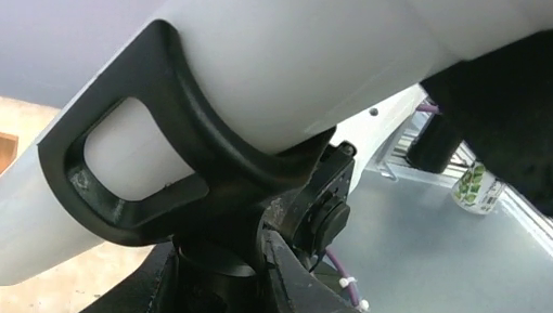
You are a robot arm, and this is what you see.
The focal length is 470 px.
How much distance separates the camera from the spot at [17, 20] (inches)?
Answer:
It's about 21.2 in away.
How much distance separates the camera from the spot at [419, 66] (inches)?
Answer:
It's about 2.6 in away.
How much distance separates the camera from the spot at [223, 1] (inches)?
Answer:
It's about 2.7 in away.
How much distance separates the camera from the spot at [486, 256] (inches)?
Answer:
It's about 24.4 in away.
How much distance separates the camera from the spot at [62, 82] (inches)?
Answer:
It's about 23.0 in away.
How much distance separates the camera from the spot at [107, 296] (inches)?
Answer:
It's about 3.5 in away.
